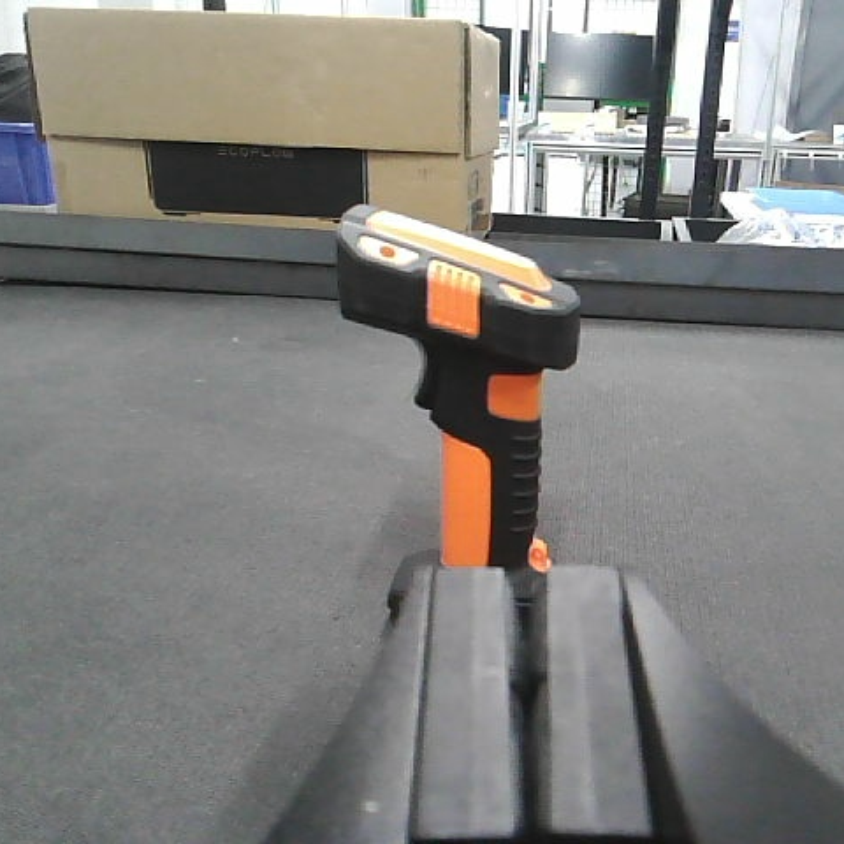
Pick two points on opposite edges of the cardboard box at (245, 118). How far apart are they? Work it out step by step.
True size ≈ 50.3 cm
Edge pixels: (41, 112), (497, 127)
Size in pixels = √((497 - 41)² + (127 - 112)²) = 456 px
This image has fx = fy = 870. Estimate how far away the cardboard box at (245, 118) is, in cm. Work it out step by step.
Distance from the camera = focal length × true size / size in pixels = 870 × 50.3 / 456 = 96.0 cm
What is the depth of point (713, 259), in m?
0.911
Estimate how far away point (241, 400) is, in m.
0.677
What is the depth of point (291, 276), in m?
0.985
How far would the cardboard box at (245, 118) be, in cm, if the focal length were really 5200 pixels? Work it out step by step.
Distance from the camera = focal length × true size / size in pixels = 5200 × 50.3 / 456 = 573.6 cm
